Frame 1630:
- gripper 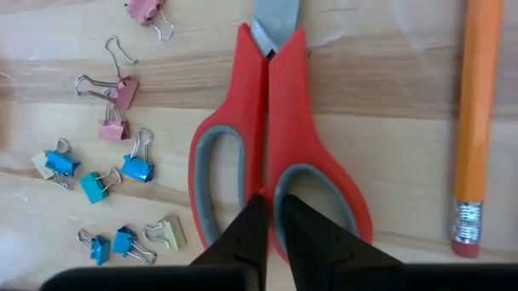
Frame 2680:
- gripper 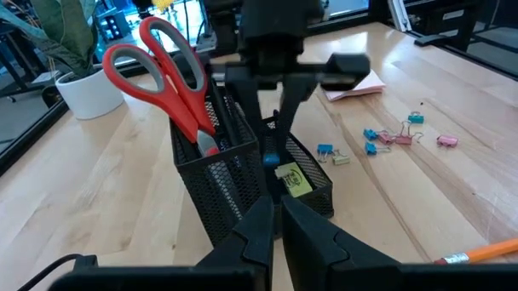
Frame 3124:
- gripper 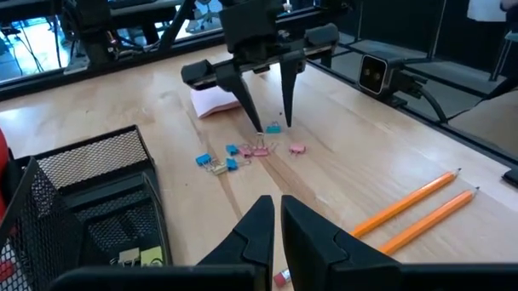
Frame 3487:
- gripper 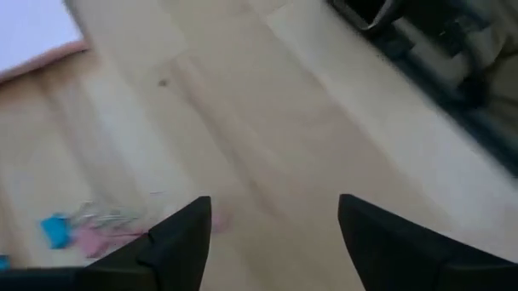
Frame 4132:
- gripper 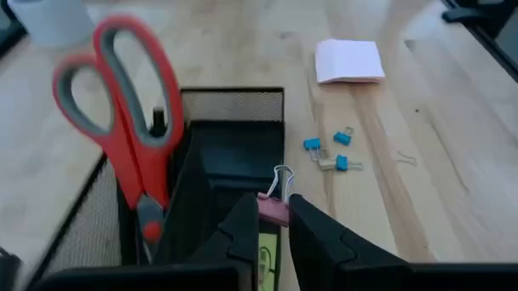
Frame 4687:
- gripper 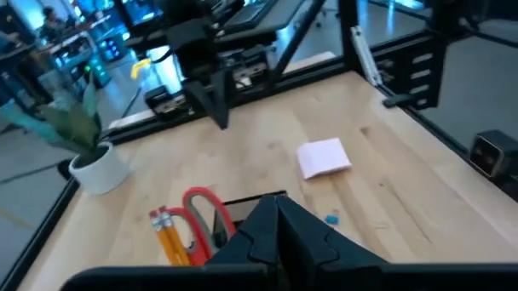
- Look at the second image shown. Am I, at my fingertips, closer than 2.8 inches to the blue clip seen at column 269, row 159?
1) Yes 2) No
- 2)
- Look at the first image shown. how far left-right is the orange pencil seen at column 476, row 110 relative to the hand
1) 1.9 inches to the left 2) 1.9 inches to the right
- 2)
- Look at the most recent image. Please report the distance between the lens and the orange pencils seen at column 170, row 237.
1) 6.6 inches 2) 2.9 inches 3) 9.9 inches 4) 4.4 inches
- 3)
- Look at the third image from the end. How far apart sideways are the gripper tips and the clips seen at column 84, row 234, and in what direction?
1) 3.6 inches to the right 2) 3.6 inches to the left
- 2)
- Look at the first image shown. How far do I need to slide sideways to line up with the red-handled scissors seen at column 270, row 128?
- 0.1 inches to the left
